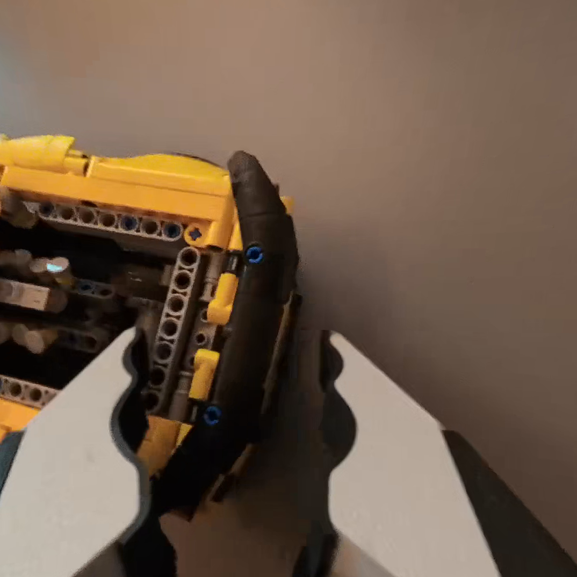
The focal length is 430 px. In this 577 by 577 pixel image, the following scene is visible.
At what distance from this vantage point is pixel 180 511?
12.4 centimetres

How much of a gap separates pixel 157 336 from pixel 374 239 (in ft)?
0.331

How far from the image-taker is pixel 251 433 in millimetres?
127

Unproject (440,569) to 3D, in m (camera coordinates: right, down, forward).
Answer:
(0.023, 0.042, 0.060)

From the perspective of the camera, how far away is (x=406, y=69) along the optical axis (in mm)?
219

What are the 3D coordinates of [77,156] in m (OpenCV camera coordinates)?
(-0.075, -0.044, 0.157)

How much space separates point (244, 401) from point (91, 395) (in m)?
0.046

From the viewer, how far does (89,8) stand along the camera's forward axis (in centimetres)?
25.7

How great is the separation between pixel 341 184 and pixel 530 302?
0.291ft

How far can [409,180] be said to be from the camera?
0.201 meters

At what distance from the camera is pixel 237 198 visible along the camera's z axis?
144 mm

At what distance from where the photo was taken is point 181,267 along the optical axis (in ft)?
0.476

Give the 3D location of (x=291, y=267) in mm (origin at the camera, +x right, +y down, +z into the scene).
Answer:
(0, -5, 141)

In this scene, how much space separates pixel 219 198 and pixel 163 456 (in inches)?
3.32

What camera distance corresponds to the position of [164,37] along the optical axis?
0.243 meters

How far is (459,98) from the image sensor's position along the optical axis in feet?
0.693
